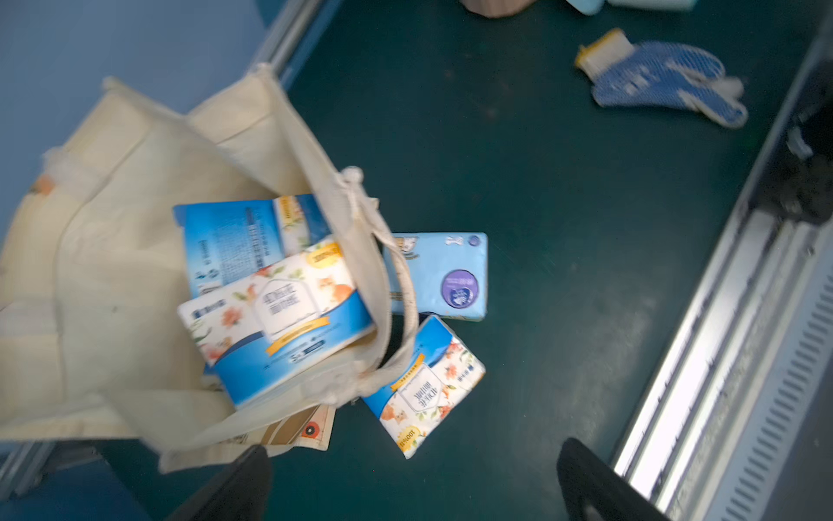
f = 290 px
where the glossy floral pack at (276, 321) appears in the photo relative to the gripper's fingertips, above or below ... above
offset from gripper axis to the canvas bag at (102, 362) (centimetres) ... left by 24.8, down by 7.6
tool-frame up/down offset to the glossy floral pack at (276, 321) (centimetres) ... down by 4.9
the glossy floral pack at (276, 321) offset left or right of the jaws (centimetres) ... left by 10.9
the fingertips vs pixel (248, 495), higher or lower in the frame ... higher
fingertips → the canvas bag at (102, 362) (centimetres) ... 28.4
